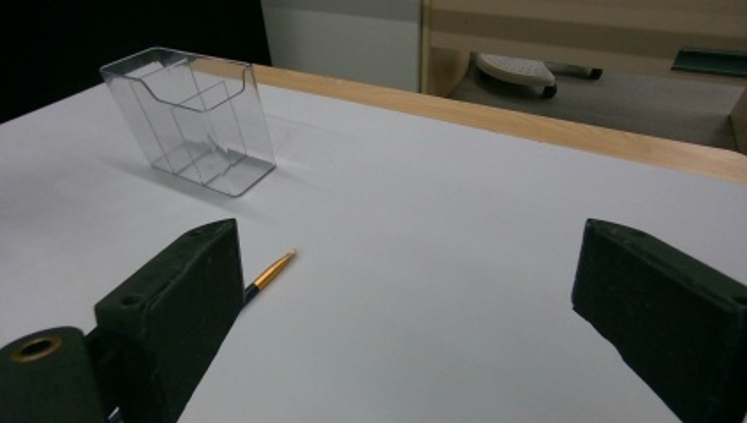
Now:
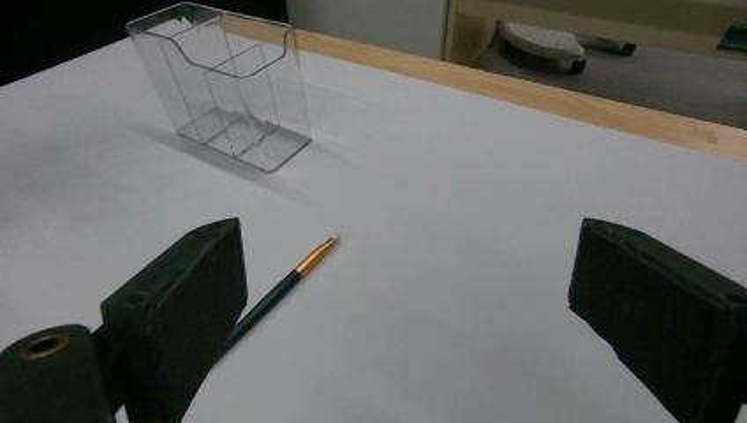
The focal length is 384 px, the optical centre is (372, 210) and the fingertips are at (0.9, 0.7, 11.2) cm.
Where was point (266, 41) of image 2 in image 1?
[231, 78]
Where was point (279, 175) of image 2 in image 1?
[244, 199]
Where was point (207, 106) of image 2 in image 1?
[176, 139]
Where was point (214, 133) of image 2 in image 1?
[184, 164]
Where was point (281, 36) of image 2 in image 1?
[240, 73]
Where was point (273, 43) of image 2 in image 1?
[236, 79]
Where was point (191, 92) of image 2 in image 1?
[160, 127]
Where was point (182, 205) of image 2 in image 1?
[152, 230]
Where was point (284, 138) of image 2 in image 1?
[250, 166]
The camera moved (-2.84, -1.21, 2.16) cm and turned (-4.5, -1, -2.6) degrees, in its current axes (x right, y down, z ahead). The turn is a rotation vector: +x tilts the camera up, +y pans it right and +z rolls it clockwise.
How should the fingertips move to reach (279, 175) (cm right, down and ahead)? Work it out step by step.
Match in image 1: (244, 199)
Lens distortion: small
Without the rotation = (244, 199) rotated by (4.5, 1, 2.6) degrees = (252, 163)
Disparity in x = 252 - 279 = -27 px
Pixels from centre = 252 - 372 = -120 px
Depth = (focal length · move right - pixels from centre · move ahead) / disparity = (384 · (-2.84) - (-120) · 2.16) / (-27) = (-1090.56 - (-259.2)) / (-27) = -831.36 / (-27) = 30.8 cm
Right of the camera = (x - centre x) · depth / focal length = (279 - 372) · 30.8 / 384 = -7.5 cm
Down from the camera = (y - centre y) · depth / focal length = (175 - 210) · 30.8 / 384 = -2.8 cm
From the fingertips = (right, down, depth) - fingertips = (-7.5, -2.8, 30.8) - (0.9, 0.7, 11.2) = (-8.4, -3.5, 19.6) cm
Between the fingers? no
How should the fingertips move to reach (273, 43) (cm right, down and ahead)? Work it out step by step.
Match in image 1: (236, 79)
Lens distortion: small
Without the rotation = (236, 79) rotated by (4.5, 1, 2.6) degrees = (246, 39)
Disparity in x = 246 - 273 = -27 px
Pixels from centre = 246 - 372 = -126 px
Depth = (focal length · move right - pixels from centre · move ahead) / disparity = (384 · (-2.84) - (-126) · 2.16) / (-27) = (-1090.56 - (-272.16)) / (-27) = -818.4 / (-27) = 30.3 cm
Right of the camera = (x - centre x) · depth / focal length = (273 - 372) · 30.3 / 384 = -7.8 cm
Down from the camera = (y - centre y) · depth / focal length = (43 - 210) · 30.3 / 384 = -13.2 cm
From the fingertips = (right, down, depth) - fingertips = (-7.8, -13.2, 30.3) - (0.9, 0.7, 11.2) = (-8.7, -13.9, 19.1) cm
Between the fingers? no
